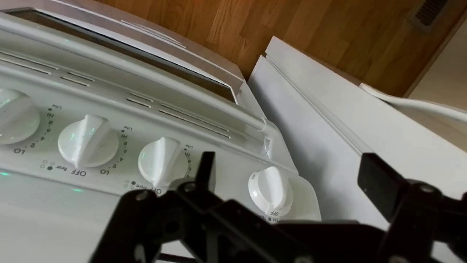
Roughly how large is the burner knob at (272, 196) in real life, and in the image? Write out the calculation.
Physical span ≈ 5.6 cm
Edge pixels: (262, 170), (280, 216)
Apparent span = √((280 − 262)² + (216 − 170)²) = 49 px
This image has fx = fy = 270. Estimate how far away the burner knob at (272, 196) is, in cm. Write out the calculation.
Distance from the camera = focal length × physical span / apparent span = 270 × 5.6 / 49 = 30.9 cm
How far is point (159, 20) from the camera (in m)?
1.04
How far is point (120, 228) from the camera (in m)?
0.09
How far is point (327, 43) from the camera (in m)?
1.16
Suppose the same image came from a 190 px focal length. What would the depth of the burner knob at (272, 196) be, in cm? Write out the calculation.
Distance from the camera = focal length × physical span / apparent span = 190 × 5.6 / 49 = 21.7 cm
